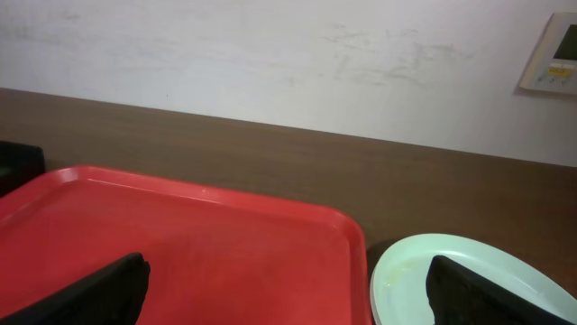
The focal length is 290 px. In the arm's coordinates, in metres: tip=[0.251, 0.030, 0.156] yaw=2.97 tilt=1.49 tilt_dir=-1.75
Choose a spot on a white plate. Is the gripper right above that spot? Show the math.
White plate: pixel (399, 301)
Where the gripper would land: below the picture
Error right in the picture: about 0.118 m
Error up in the picture: about 0.108 m
Picture right, in the arm's axes = (cos(yaw), sin(yaw)) = (cos(2.97), sin(2.97)) = (-0.985, 0.171)
Picture up, in the arm's axes = (-sin(yaw), cos(yaw)) = (-0.171, -0.985)
Move = error right * picture right + error up * picture up = 0.118 * (-0.985, 0.171) + 0.108 * (-0.171, -0.985) = (-0.135, -0.086) m
Target = tip + move = (0.251, 0.030) + (-0.135, -0.086) = (0.116, -0.056) m
Length of the move = sqrt((-0.135)^2 + (-0.086)^2) = 0.160 m
Lined up (within 0.02 m)? 0.160 >= 0.02, so no
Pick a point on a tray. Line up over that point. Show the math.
Tray: pixel (255, 256)
Where the gripper would land: below the picture
Error right in the picture: about -0.020 m
Error up in the picture: about 0.156 m
Picture right, in the arm's axes = (cos(yaw), sin(yaw)) = (cos(2.97), sin(2.97)) = (-0.985, 0.171)
Picture up, in the arm's axes = (-sin(yaw), cos(yaw)) = (-0.171, -0.985)
Move = error right * picture right + error up * picture up = -0.020 * (-0.985, 0.171) + 0.156 * (-0.171, -0.985) = (-0.007, -0.157) m
Target = tip + move = (0.251, 0.030) + (-0.007, -0.157) = (0.244, -0.127) m
Length of the move = sqrt((-0.007)^2 + (-0.157)^2) = 0.157 m
Lined up to begin with (within 0.02 m)? 0.157 >= 0.02, so no
